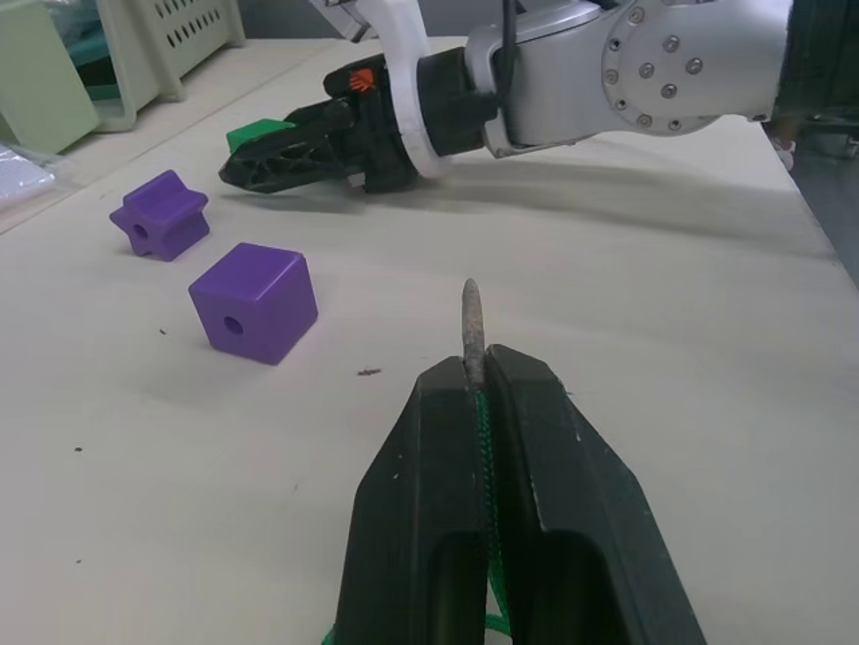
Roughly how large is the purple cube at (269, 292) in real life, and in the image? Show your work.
True size ≈ 4.5 cm
Endpoints: (210, 345), (305, 261)
Apparent size = sqrt((305 - 210)^2 + (345 - 261)^2) = 127 px
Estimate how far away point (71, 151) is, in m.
0.360
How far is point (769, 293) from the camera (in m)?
0.197
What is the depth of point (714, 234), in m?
0.232
